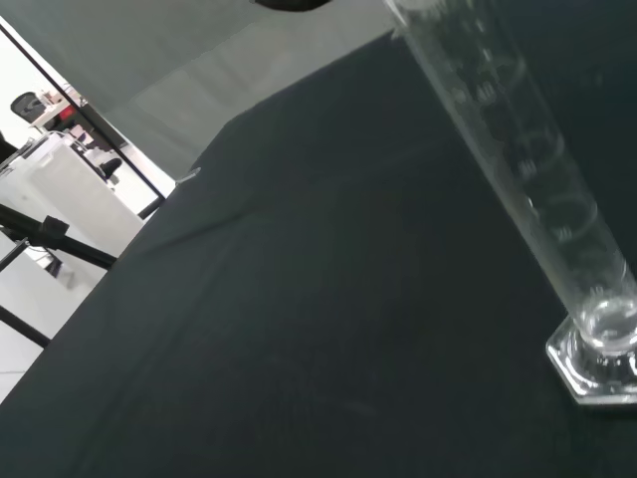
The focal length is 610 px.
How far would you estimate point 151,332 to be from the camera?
548 mm

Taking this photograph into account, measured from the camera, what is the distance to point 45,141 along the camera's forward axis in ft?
8.759

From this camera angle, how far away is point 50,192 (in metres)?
2.559

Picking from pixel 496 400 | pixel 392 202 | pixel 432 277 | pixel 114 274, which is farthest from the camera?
pixel 114 274

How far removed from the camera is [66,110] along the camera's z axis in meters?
6.559

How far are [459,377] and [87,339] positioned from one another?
46.1 cm

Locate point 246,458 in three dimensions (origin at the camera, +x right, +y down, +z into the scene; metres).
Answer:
(-0.042, 0.123, 0.343)

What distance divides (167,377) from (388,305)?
0.197 meters

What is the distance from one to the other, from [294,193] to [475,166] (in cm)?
21.5

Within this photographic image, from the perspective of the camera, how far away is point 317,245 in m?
0.483

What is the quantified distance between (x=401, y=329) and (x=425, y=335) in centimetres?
1.9

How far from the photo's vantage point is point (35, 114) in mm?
6648

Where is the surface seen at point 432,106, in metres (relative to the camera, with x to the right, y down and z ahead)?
(0.100, -0.121, 0.550)

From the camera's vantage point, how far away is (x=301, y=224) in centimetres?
52.9

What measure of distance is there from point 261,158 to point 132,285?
0.213 metres

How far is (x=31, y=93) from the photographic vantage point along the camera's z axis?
21.655 ft

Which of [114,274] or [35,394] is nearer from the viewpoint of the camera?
[35,394]

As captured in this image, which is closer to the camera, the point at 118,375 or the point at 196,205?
the point at 118,375

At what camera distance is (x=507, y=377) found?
277 millimetres

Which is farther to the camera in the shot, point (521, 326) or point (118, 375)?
point (118, 375)

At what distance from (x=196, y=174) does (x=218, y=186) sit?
4.71 inches

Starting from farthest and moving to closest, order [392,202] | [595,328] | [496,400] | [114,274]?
[114,274]
[392,202]
[496,400]
[595,328]

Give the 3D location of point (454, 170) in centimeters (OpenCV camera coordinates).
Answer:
(9.6, -5.0, 44.1)
